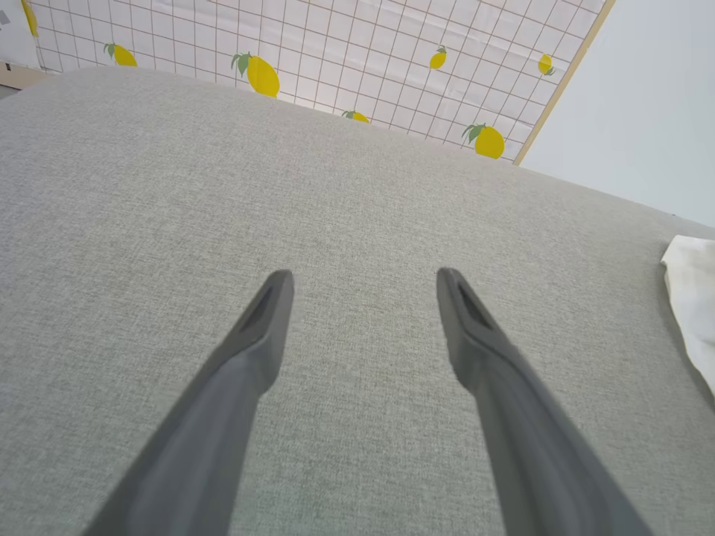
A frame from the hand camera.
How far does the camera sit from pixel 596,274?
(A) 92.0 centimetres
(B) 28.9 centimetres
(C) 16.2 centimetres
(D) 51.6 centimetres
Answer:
(B)
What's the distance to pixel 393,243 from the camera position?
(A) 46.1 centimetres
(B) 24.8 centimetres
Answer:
(B)
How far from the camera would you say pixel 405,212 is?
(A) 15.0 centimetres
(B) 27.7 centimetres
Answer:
(B)
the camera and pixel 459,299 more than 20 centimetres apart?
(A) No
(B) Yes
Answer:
(A)
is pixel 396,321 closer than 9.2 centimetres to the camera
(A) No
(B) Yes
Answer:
(A)
